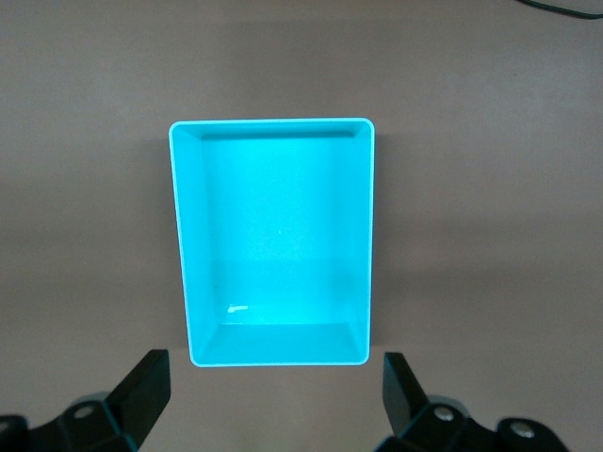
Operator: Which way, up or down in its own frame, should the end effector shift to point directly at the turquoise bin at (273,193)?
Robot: Up
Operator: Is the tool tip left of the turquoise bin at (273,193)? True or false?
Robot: False
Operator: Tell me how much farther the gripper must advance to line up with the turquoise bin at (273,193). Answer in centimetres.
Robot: 37.5 centimetres
